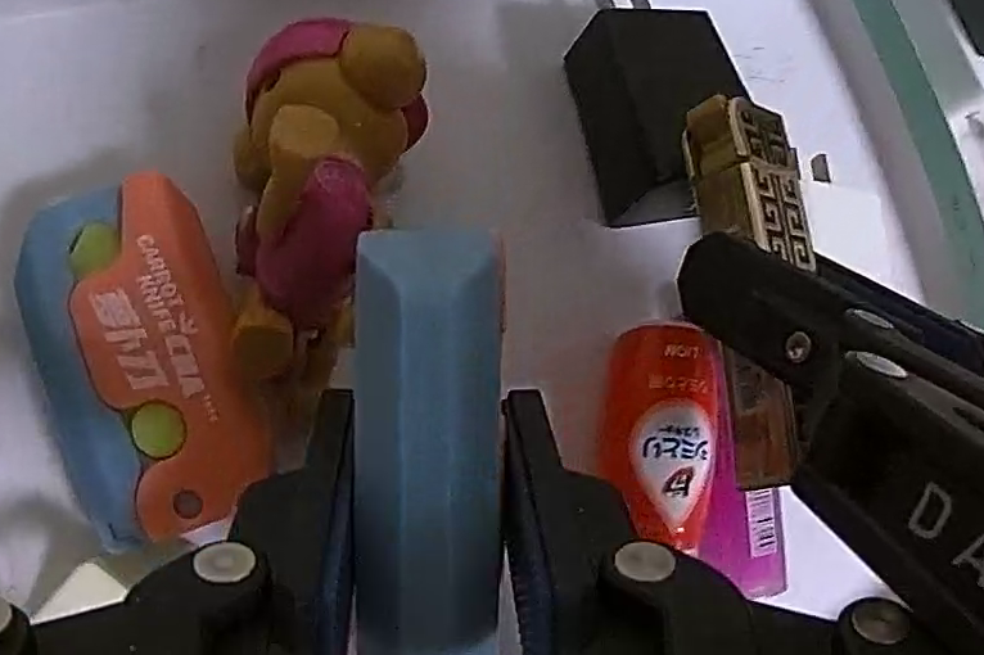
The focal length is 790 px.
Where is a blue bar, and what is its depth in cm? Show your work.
Pixel: (429, 424)
Opposite edges: (353, 470), (501, 470)
Size in the image = 501 - 353 = 148 px
Actual size: about 1.8 cm
Distance from the camera = focal length * actual size / size in the image = 790 * 1.8 / 148 = 9.6 cm
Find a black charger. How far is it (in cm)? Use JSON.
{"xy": [639, 109], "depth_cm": 18.0}
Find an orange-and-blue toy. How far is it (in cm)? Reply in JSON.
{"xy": [138, 360], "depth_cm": 13.7}
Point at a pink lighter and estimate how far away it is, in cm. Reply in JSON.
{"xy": [757, 520], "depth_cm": 16.9}
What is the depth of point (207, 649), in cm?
6.6
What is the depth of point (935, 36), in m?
0.250
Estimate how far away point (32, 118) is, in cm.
16.7
